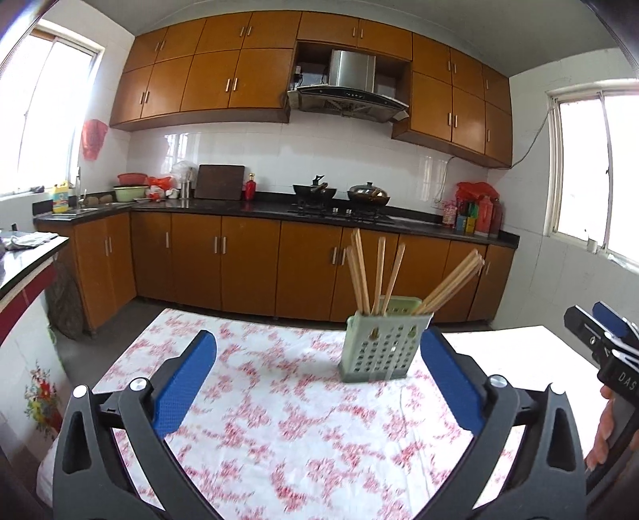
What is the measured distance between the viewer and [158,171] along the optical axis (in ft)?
5.875

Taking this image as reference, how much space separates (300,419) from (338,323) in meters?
1.419

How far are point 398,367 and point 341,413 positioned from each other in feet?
0.445

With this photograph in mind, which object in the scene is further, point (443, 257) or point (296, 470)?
point (443, 257)

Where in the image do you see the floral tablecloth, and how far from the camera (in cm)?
(280, 420), 28.7 cm

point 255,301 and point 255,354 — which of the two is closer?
point 255,354

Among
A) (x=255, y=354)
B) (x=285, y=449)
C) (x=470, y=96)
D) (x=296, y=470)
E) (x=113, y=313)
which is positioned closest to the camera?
(x=296, y=470)

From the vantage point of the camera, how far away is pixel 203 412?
26.8 cm

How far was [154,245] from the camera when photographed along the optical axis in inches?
55.81

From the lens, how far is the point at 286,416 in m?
0.296

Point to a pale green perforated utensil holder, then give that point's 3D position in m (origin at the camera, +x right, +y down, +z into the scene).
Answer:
(382,343), at (0.099, 0.129, 0.359)

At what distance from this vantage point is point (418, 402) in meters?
0.335

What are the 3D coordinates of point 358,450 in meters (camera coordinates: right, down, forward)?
(0.051, 0.247, 0.247)

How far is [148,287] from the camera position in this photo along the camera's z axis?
1.504 m

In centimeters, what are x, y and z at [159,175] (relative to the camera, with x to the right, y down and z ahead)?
(-143.7, -76.8, 179.8)

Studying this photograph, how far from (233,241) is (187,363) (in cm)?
145.3

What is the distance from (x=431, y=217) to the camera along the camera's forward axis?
2.034 meters

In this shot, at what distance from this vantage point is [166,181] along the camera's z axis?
68.33 inches

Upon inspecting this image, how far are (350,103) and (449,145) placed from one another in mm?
835
